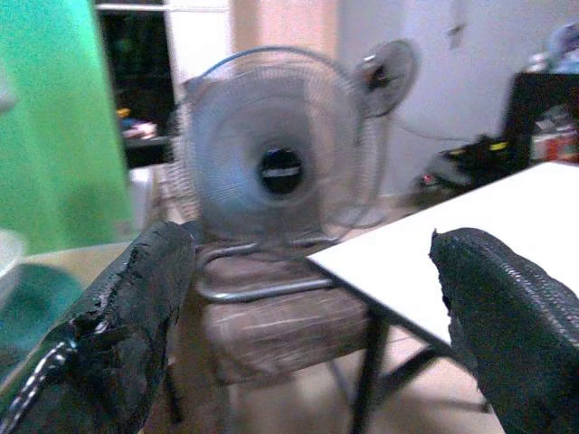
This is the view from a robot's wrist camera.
* **depth at pixel column 175, row 308 (metres):** 0.083
* **distant one of pixel column 418, row 217, pixel column 314, row 95:** pixel column 314, row 95
* **distance pixel column 191, row 404 to pixel column 175, row 308 (metres):** 0.950
* **pixel column 275, row 235 camera distance (metres):** 0.958
* **measured depth of pixel column 191, row 404 (metres):** 0.897
* **estimated 3D distance, pixel column 261, row 199 to pixel column 236, row 240 (metres):** 0.127
* **point-to-point distance pixel column 275, row 235–pixel column 418, row 217 (metres):** 0.464
